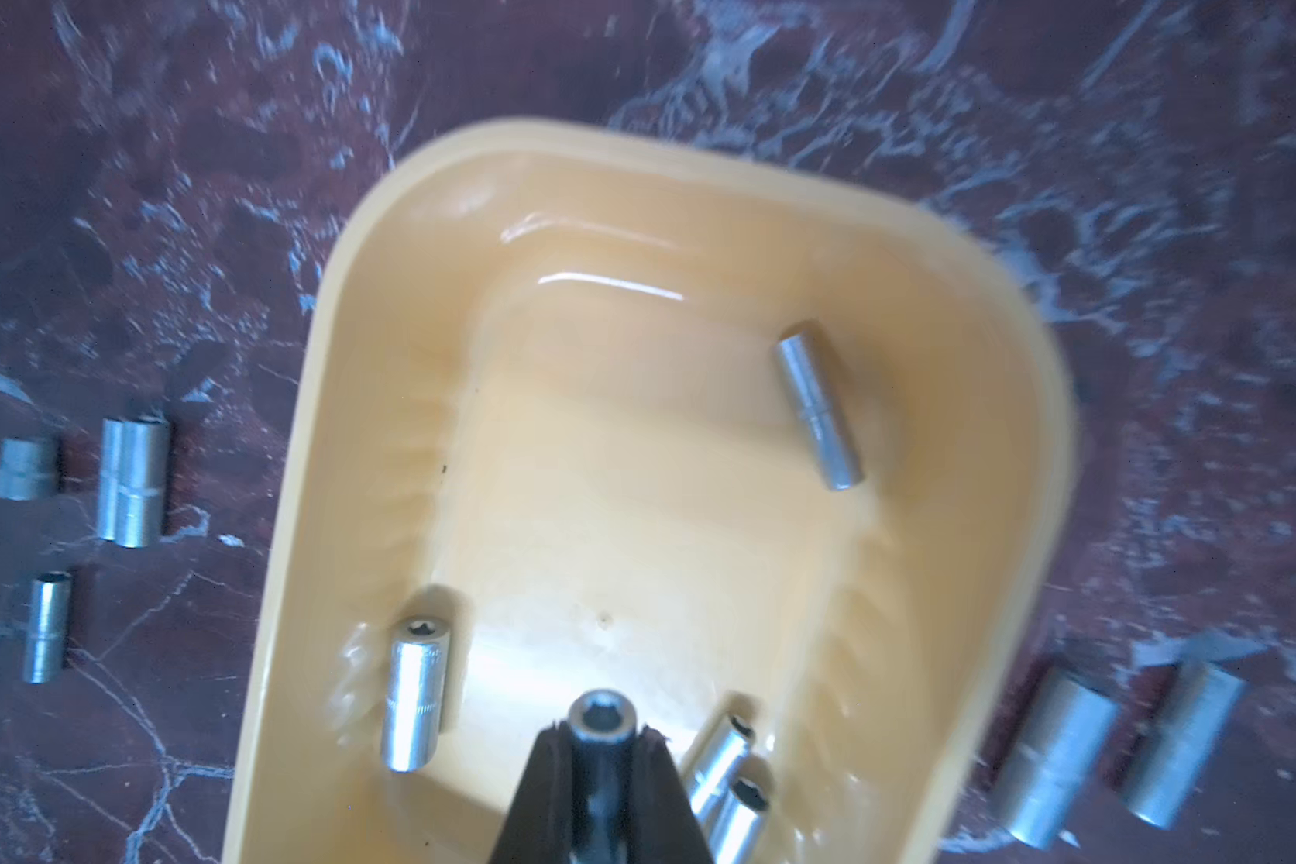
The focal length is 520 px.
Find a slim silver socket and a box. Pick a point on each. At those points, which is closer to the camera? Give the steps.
Slim silver socket: at (601, 714), depth ≈ 8.7 cm
Box: at (314, 403), depth ≈ 12.9 cm
Compare the depths: 8.7 < 12.9
Closer: slim silver socket
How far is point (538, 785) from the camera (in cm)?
7.8
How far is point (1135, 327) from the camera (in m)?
0.151
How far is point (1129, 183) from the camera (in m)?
0.148
